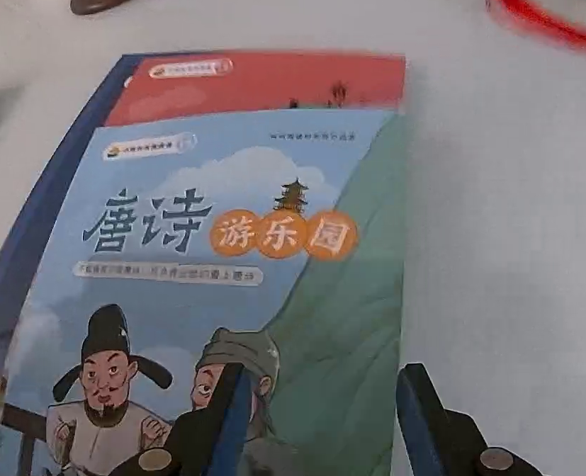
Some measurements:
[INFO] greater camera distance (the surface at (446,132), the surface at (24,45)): the surface at (24,45)
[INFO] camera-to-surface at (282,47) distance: 25.4 cm
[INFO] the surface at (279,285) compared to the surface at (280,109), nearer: the surface at (279,285)
